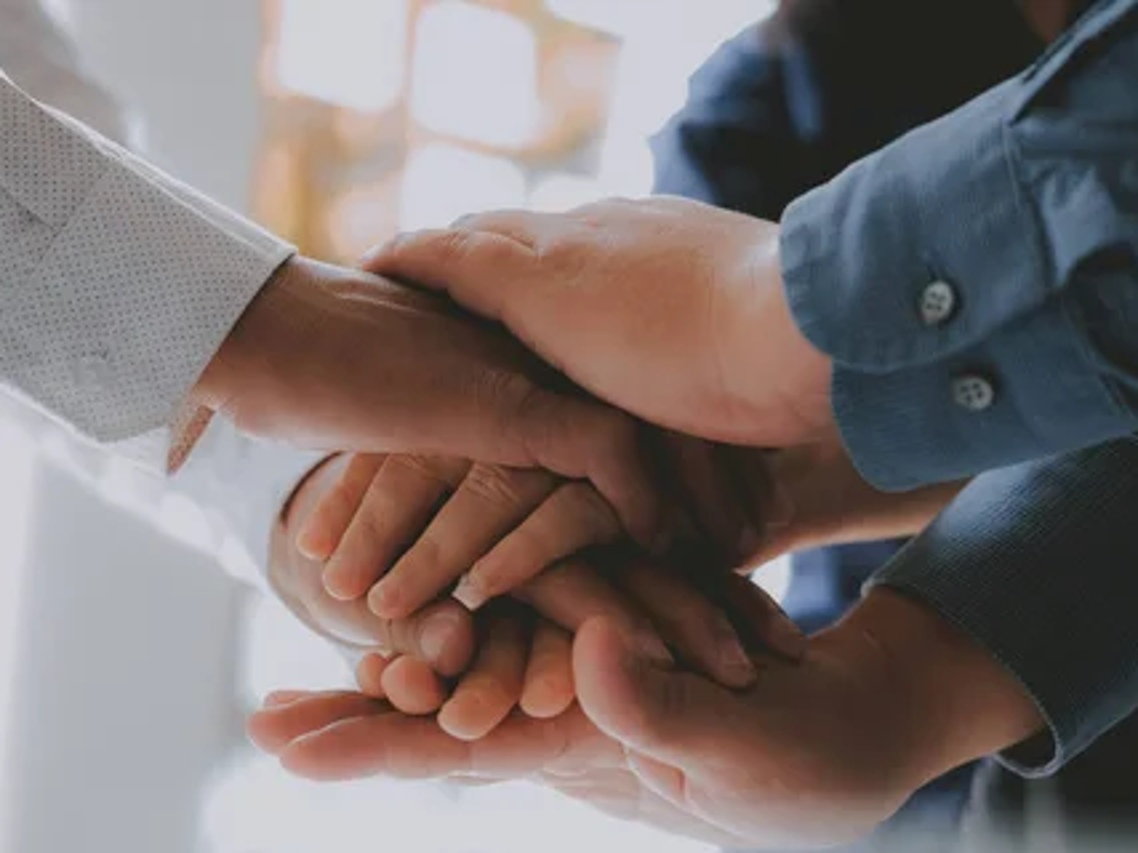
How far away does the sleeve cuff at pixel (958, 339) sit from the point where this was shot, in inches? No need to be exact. 25 in
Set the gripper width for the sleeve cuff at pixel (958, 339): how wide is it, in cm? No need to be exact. 7 cm
